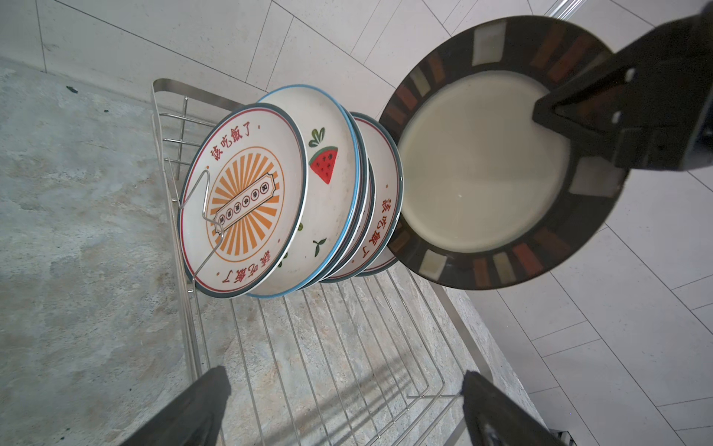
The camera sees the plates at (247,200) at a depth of 250mm.
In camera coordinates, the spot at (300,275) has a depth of 232mm.
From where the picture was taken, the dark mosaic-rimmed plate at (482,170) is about 245mm away.
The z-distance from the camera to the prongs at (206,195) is 277mm.
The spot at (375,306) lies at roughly 418mm from the camera.
